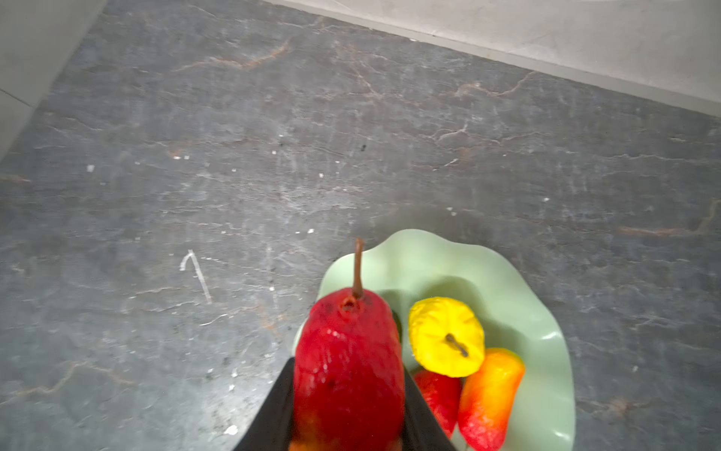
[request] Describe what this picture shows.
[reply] A gripper with dark fingers holds a red fruit with a brown stem above a pale green scalloped plate of yellow, red and orange fruits, on a dark grey veined surface.
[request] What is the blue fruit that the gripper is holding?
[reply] The held fruit is red, not blue.
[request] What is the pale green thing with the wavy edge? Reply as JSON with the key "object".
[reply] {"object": "plate"}
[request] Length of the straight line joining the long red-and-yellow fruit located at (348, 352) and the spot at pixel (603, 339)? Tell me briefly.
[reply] Somewhere around 33.1 cm.
